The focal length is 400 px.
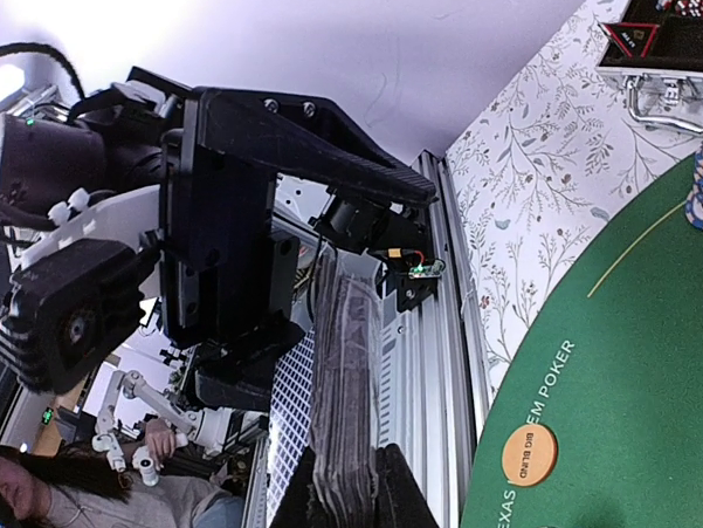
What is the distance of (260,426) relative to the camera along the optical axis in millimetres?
762

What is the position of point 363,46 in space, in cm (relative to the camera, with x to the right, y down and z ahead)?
(1.9, -34.4, 56.7)

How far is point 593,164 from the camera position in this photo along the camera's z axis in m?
0.321

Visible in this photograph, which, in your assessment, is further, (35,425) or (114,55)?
(35,425)

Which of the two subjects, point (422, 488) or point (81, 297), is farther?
point (422, 488)

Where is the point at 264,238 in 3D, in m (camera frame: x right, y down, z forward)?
(-0.041, -0.012, 0.184)

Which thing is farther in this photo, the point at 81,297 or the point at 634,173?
the point at 634,173

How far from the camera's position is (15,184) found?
0.129 meters

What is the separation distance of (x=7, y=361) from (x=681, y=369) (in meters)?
0.322

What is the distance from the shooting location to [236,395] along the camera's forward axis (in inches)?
6.44

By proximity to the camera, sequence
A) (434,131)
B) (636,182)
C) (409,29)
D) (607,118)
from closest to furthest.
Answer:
(636,182), (607,118), (409,29), (434,131)

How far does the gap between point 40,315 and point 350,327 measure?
0.287 feet

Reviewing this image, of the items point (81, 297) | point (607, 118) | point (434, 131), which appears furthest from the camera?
point (434, 131)

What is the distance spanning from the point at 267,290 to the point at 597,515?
24.5cm

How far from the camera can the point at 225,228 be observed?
0.502 feet

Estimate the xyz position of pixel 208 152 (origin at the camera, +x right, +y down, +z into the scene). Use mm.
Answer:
(-52, -40, 135)

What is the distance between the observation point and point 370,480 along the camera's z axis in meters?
0.073

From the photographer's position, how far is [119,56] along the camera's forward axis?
0.578 m

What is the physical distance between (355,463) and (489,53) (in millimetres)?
644

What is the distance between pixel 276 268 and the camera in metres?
0.189

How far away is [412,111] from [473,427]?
514 mm

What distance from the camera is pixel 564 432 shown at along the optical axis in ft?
0.785

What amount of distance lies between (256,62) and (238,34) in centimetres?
5.9
